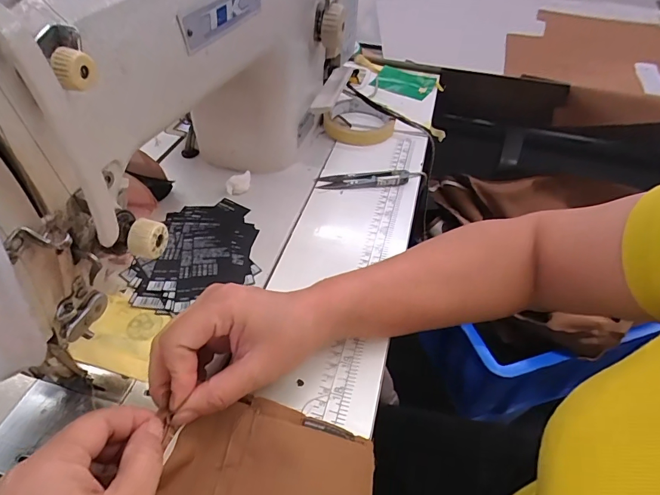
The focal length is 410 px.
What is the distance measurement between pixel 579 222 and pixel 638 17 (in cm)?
78.8

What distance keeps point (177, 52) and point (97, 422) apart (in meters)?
0.202

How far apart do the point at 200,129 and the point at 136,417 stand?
0.300 metres

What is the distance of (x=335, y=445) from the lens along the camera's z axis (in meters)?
0.259

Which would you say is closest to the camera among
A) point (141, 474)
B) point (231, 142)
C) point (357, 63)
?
point (141, 474)

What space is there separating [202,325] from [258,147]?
0.256 metres

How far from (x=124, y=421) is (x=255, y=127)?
302 millimetres

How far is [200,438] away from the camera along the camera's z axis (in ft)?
0.828

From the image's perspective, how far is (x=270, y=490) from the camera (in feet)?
0.784

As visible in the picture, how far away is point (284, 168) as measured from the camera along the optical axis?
0.468m

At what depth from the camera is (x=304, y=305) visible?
0.912 ft

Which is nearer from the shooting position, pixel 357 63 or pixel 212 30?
pixel 212 30

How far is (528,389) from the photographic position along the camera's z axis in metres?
0.721

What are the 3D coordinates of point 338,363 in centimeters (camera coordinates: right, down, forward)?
(0.6, 8.6, 30.7)

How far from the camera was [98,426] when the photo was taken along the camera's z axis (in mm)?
204

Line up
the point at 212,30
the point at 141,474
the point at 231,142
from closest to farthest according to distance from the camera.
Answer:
the point at 141,474
the point at 212,30
the point at 231,142

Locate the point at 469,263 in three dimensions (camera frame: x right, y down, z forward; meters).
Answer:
(0.102, 0.012, 0.305)

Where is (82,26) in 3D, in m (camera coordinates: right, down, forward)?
(-0.108, -0.097, 0.181)

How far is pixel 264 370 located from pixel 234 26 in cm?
23.2

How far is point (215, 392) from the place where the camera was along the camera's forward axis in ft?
0.794

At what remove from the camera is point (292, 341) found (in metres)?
0.263

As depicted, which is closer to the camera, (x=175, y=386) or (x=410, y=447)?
(x=175, y=386)
